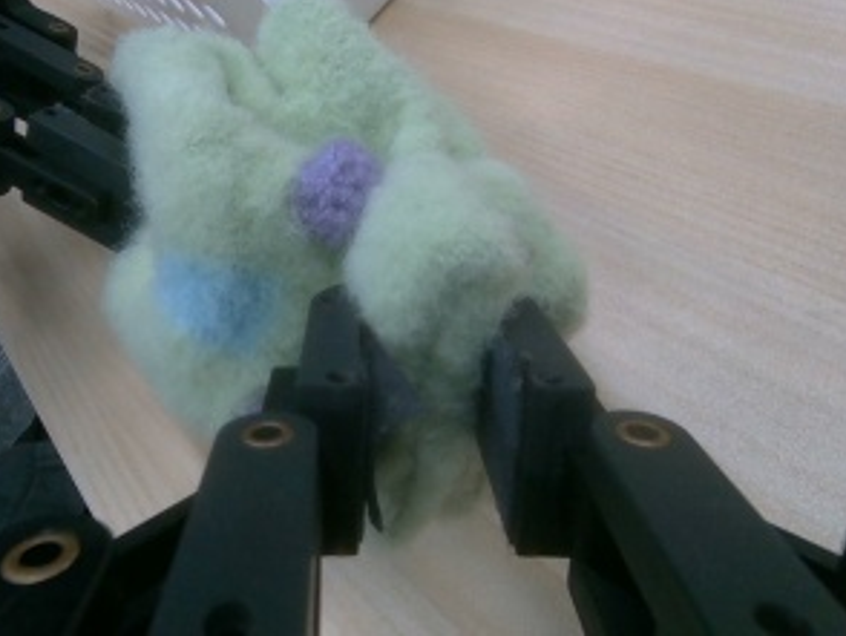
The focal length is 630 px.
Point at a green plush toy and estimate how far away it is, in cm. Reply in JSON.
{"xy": [320, 179], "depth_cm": 9.4}
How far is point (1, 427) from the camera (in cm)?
119.8
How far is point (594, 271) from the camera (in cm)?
14.4
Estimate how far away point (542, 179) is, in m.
0.162
